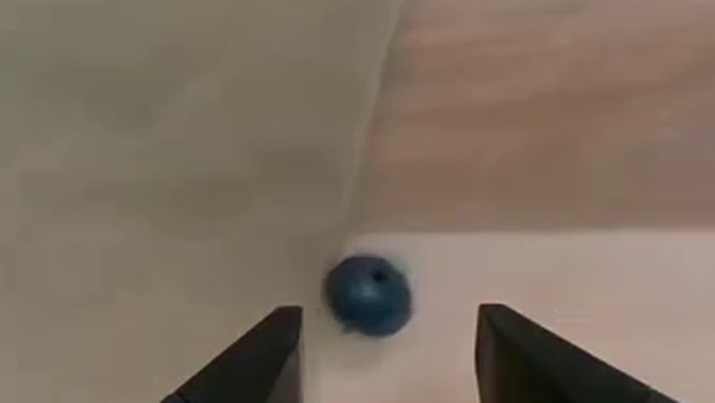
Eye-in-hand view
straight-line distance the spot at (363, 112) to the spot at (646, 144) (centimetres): 4.9
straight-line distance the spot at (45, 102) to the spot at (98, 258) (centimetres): 3.0
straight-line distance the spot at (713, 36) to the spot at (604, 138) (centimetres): 2.3
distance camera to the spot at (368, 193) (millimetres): 120
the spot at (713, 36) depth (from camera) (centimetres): 11.3
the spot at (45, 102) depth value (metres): 0.107
